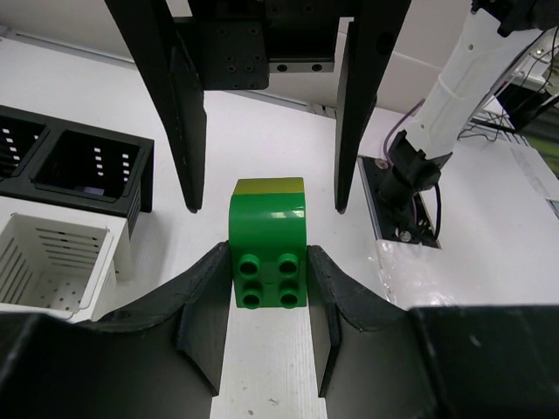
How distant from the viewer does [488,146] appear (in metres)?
0.896

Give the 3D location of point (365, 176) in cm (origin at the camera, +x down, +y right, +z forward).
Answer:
(-7.2, 16.0, 65.7)

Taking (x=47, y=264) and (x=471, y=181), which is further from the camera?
(x=471, y=181)

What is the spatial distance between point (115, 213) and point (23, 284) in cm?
11.3

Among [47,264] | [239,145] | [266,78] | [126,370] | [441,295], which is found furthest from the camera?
[239,145]

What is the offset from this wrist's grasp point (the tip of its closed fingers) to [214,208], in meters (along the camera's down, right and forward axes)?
(-0.025, -0.095, 0.360)

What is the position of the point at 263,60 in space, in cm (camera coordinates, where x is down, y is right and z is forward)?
(-8.2, -1.0, 18.1)

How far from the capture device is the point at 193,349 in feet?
0.276

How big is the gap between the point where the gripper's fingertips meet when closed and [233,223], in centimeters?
2.2

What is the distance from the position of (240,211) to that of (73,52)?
0.707 meters

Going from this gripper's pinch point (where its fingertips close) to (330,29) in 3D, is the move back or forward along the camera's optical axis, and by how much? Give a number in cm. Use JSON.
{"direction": "forward", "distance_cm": 2.8}

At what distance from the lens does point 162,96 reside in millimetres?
149

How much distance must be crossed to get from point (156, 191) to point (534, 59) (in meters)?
1.407

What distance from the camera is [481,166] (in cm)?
82.0

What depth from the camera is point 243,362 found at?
389 millimetres

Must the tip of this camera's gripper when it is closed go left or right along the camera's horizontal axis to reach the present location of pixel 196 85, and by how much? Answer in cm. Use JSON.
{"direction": "left", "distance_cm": 3.9}

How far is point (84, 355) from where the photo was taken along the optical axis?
0.045 m

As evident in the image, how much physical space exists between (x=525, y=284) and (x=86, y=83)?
85.7 cm

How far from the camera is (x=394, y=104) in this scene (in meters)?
0.835

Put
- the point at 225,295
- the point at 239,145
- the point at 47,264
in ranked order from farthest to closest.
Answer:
the point at 239,145 > the point at 47,264 > the point at 225,295

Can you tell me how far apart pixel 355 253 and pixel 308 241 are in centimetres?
7.8

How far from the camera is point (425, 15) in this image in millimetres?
688

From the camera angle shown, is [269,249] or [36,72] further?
[36,72]

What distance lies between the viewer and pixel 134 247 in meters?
0.434

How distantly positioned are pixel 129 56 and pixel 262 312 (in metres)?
0.604

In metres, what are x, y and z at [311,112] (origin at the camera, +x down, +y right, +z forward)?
(-0.231, 0.066, 0.772)

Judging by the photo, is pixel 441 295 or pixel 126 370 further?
pixel 441 295
